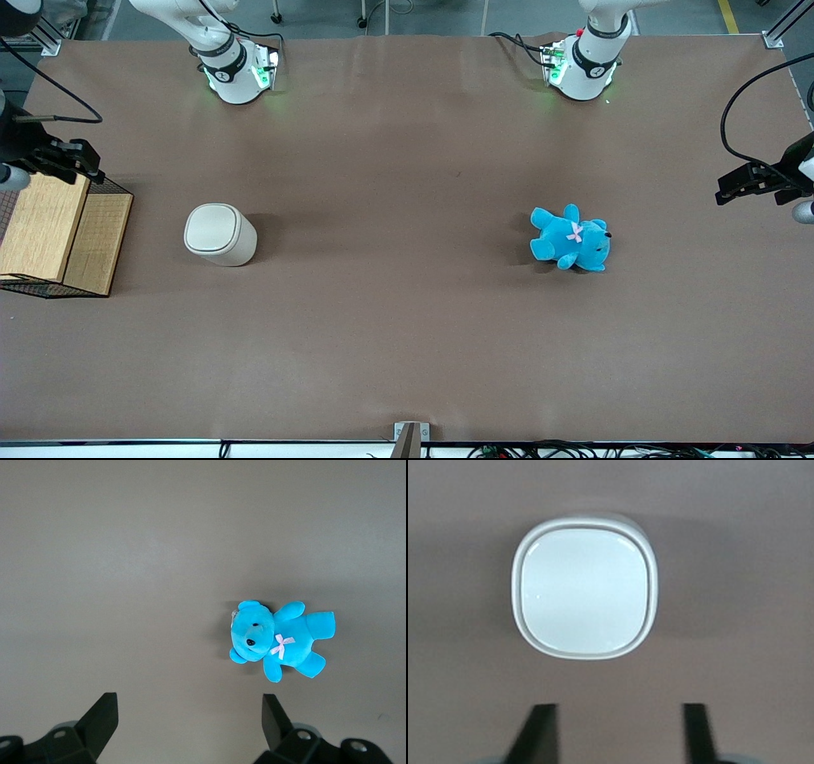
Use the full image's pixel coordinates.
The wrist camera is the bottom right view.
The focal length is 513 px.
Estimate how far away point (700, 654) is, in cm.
61.4
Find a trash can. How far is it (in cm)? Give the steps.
Position in the image: (585, 588)
Edges: (512, 588), (658, 588)
Size in pixels = 658 - 512 = 146 px
Actual size ≈ 13.2 cm
Depth = focal length * actual size / size in pixels = 513 * 13.2 / 146 = 46.4 cm
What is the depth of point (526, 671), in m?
0.615
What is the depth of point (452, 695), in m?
0.619
